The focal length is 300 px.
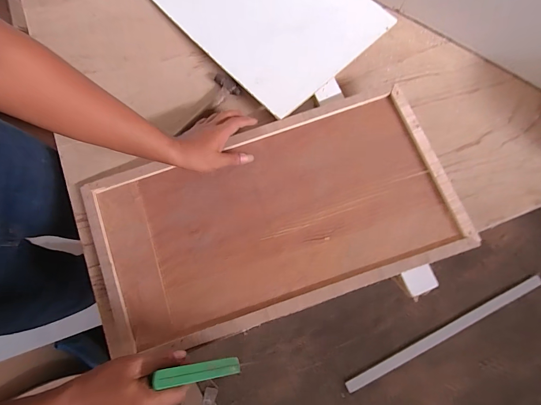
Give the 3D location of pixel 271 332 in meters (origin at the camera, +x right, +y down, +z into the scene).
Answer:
(0.004, 0.534, 1.190)

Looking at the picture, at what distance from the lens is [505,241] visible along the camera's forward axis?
4.161ft

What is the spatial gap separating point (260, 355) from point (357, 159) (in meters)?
0.926

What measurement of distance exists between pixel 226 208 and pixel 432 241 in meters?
0.367

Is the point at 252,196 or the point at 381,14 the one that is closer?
the point at 252,196

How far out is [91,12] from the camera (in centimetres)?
69.7

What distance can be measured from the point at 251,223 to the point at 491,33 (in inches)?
25.59

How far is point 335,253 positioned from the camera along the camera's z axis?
520mm

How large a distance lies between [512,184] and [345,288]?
1.352 ft

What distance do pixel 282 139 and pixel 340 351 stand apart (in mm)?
948

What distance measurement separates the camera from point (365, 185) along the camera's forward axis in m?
0.547

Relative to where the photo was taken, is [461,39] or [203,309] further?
[461,39]

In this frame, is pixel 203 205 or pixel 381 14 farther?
pixel 381 14

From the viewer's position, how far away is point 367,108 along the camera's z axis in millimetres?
585

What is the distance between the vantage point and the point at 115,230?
1.801ft

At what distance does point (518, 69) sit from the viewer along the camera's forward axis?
0.657 m

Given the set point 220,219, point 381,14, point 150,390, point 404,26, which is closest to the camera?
point 150,390

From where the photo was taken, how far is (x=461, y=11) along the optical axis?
2.135ft

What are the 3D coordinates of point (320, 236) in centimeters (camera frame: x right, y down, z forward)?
(9.0, 6.3, 52.9)

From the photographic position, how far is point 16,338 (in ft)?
2.484

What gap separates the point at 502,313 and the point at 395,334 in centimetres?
46.7

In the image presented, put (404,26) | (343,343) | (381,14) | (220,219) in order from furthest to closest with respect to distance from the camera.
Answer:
(343,343)
(404,26)
(381,14)
(220,219)

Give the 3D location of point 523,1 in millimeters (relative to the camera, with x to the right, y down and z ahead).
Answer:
(482, -378, 581)
